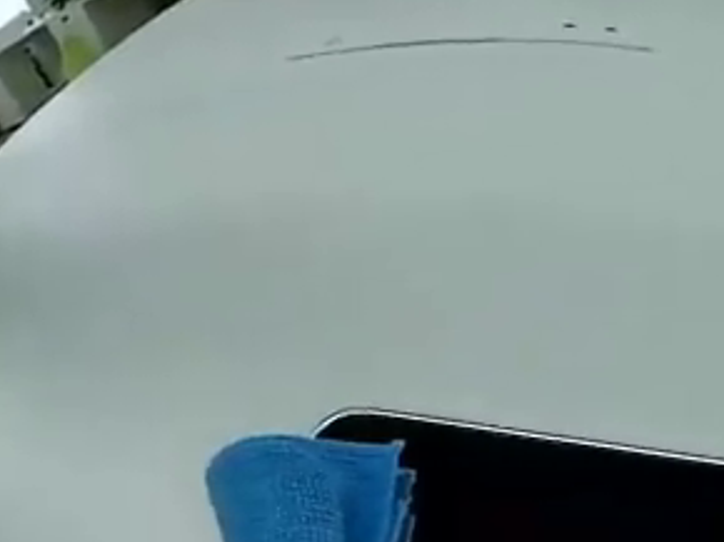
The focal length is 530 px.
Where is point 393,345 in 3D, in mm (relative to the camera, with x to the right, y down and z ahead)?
(12, 28, 195)

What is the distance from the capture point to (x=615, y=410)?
0.156 m

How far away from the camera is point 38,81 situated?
3.778 m

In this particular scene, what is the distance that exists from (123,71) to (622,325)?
0.684m

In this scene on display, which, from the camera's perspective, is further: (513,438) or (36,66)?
(36,66)

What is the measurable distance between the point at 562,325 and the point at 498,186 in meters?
0.090

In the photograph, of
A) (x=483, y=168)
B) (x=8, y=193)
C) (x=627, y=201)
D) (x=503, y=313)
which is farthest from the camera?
(x=8, y=193)

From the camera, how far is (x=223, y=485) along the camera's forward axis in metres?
0.120

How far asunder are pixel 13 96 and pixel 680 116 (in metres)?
4.780

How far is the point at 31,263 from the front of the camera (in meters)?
0.315

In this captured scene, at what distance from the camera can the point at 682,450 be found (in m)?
0.140

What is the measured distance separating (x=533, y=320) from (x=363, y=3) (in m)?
0.476

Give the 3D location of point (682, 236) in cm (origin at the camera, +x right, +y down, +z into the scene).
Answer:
(14.5, -2.4, 20.7)

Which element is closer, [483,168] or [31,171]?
[483,168]

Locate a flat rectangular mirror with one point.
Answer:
(662,538)

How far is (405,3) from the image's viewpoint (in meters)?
0.509

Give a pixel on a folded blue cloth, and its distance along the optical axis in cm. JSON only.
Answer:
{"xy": [313, 513], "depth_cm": 10.8}

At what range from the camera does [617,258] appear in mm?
204

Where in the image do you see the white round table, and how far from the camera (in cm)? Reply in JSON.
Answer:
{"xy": [460, 163], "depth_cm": 27.1}

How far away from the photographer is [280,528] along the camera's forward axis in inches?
4.10
